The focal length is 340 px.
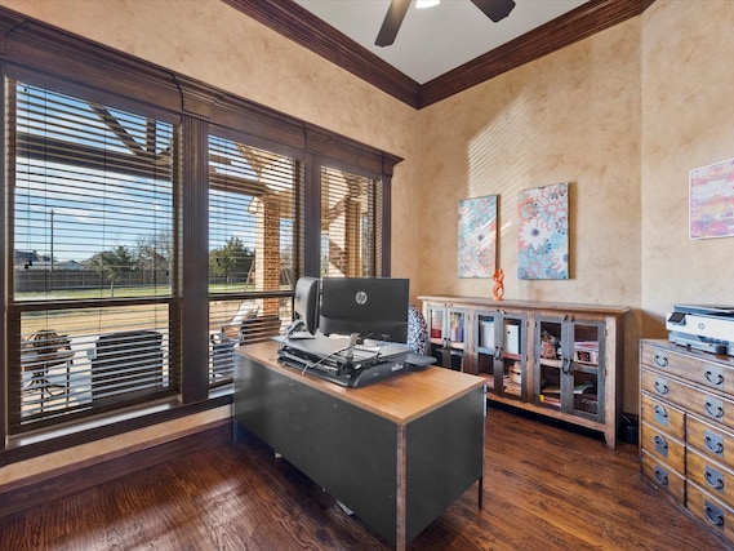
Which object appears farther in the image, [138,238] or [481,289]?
[481,289]

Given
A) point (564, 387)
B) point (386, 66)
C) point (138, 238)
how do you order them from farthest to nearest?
1. point (386, 66)
2. point (564, 387)
3. point (138, 238)

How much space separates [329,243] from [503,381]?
2076 mm

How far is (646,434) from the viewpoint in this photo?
220cm

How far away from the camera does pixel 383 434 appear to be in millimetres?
1438

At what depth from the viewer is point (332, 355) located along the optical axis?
1.83m

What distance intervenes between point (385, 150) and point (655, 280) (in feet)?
8.90

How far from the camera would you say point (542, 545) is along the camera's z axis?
1.66 meters

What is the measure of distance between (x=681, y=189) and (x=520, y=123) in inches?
57.2

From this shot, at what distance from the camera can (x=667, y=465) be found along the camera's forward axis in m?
2.02

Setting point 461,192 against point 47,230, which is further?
point 461,192

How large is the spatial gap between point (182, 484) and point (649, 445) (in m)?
2.89

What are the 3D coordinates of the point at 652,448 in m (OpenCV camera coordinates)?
(1.73, 1.05, 2.15)

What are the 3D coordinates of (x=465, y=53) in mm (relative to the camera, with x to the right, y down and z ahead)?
(993, -2279, 3525)

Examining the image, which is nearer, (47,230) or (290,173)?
(47,230)

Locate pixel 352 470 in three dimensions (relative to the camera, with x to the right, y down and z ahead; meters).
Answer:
(-0.07, 0.91, 1.59)

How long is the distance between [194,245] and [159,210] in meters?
0.32

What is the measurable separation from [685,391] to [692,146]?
1.70m

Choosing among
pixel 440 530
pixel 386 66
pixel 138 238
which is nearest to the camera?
pixel 440 530

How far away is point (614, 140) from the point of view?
293 cm

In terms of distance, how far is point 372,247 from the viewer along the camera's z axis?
3822 mm

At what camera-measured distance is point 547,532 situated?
174 centimetres

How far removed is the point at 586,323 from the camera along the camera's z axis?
8.85 feet
